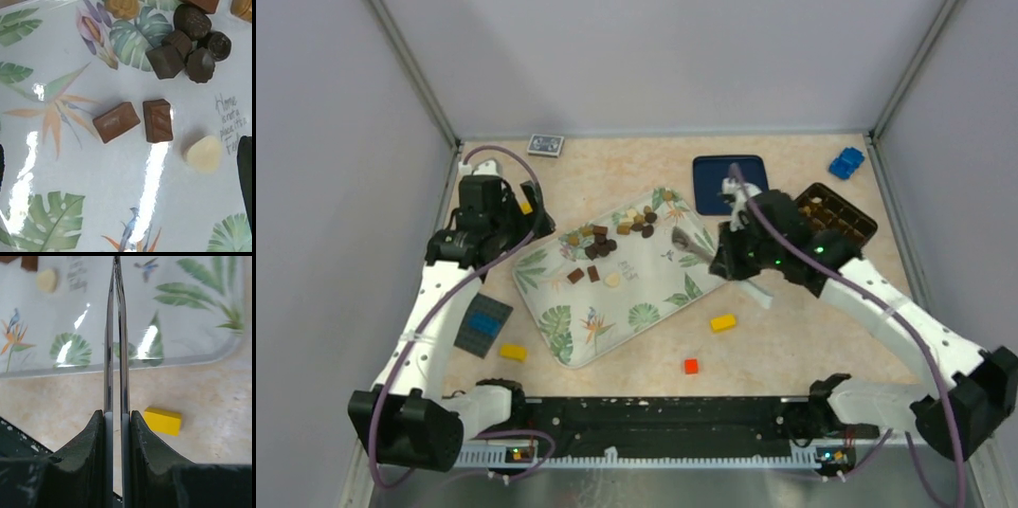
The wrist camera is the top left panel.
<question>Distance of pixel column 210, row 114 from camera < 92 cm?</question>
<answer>yes</answer>
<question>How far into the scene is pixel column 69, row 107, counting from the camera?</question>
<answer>33.3 cm</answer>
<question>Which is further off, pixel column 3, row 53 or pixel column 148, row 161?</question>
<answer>pixel column 148, row 161</answer>
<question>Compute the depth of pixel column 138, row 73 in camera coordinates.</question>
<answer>34.6 cm</answer>
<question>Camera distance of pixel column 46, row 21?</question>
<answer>31.7 cm</answer>
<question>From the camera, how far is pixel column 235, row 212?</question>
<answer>40.0 cm</answer>
